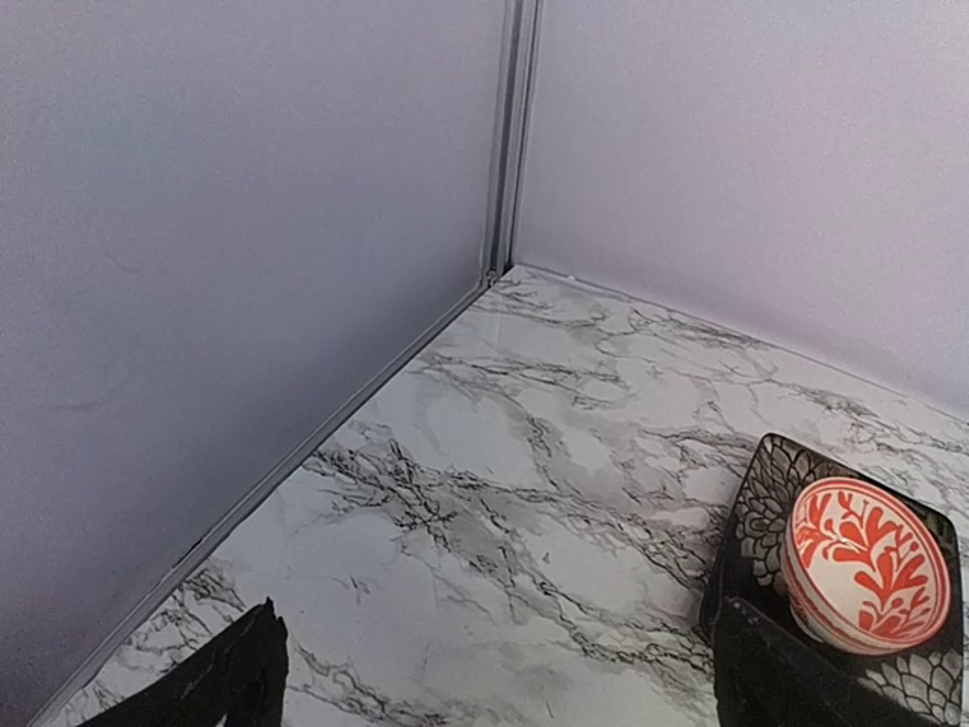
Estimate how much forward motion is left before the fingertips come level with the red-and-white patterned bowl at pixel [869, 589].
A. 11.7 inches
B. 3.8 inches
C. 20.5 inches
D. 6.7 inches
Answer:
B.
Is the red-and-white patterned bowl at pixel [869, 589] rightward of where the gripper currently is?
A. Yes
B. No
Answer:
A.
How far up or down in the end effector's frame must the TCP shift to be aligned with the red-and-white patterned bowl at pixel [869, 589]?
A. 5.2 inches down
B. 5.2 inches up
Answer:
A.
